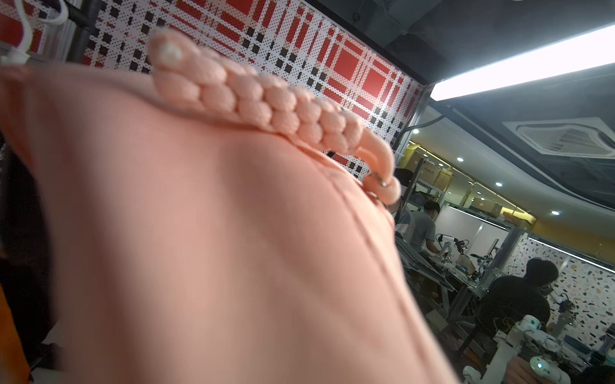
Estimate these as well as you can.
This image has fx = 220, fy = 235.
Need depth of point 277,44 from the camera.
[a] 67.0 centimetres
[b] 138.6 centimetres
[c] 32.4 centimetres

[a] 67.0 centimetres

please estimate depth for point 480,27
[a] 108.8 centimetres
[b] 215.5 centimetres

[b] 215.5 centimetres

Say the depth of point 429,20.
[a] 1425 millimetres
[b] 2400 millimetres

[b] 2400 millimetres

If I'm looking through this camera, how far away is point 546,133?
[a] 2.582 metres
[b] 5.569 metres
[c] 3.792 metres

[a] 2.582 metres

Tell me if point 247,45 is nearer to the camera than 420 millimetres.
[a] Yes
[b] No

[b] No

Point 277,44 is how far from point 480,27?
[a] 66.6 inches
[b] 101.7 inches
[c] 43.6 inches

[b] 101.7 inches

